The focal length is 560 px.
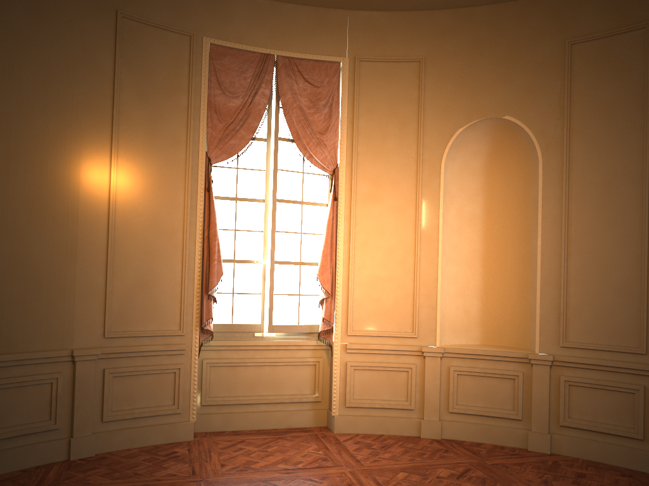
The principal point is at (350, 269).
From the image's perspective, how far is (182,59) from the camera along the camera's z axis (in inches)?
204

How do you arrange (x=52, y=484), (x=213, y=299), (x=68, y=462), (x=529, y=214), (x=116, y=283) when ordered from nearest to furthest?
(x=52, y=484) → (x=68, y=462) → (x=116, y=283) → (x=213, y=299) → (x=529, y=214)

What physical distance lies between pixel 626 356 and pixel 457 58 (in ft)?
10.6

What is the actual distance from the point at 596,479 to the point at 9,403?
455 centimetres

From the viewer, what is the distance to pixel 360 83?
224 inches

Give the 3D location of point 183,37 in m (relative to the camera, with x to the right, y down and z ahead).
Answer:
(-1.54, -2.14, 5.18)

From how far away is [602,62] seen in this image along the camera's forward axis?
197 inches

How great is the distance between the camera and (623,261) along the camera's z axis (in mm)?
4829

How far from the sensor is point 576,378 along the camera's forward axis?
5004 mm

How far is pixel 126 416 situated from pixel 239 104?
303 centimetres

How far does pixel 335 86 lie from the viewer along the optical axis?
18.6ft

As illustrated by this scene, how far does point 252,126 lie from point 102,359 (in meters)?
2.53

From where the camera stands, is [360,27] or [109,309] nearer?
[109,309]

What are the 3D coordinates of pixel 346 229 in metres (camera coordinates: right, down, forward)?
(-0.04, -0.40, 5.64)

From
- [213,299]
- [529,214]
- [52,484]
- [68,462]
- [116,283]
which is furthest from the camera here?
[529,214]

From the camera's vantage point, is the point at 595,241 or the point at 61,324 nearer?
the point at 61,324

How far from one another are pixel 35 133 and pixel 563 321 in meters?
4.70

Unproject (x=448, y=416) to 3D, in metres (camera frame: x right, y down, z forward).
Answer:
(0.96, 1.44, 5.50)

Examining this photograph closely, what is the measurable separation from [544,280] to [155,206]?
11.8 ft

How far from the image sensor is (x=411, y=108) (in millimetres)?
5652

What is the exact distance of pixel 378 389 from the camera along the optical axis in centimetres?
560

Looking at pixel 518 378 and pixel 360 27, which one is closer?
pixel 518 378

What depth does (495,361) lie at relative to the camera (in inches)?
212
